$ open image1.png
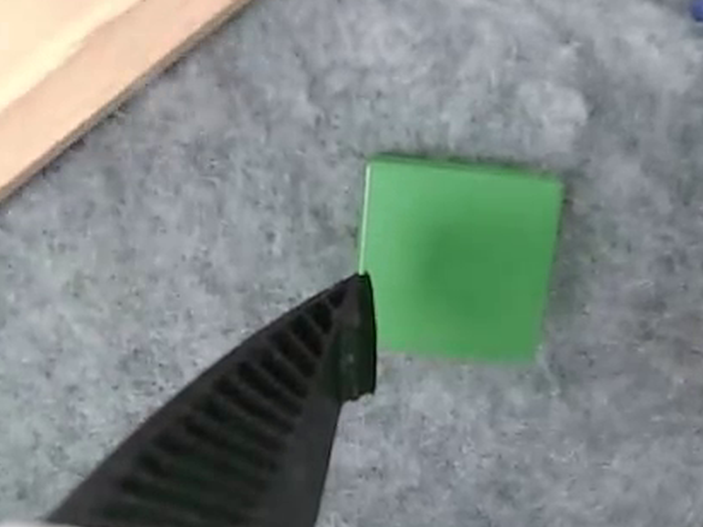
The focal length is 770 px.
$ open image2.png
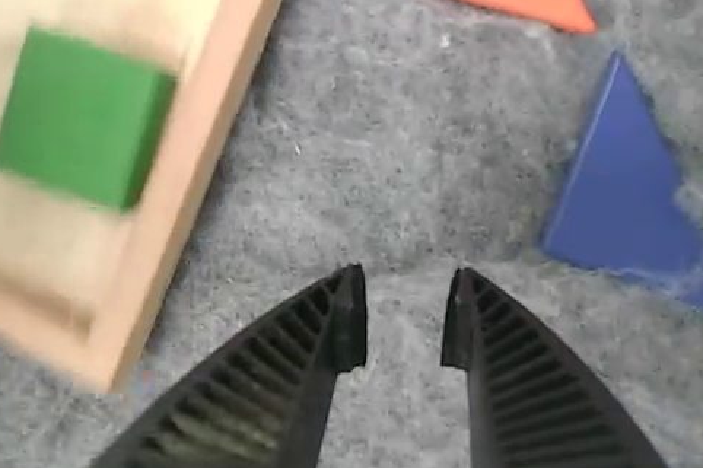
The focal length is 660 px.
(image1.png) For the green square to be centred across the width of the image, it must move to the left.
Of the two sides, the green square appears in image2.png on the left.
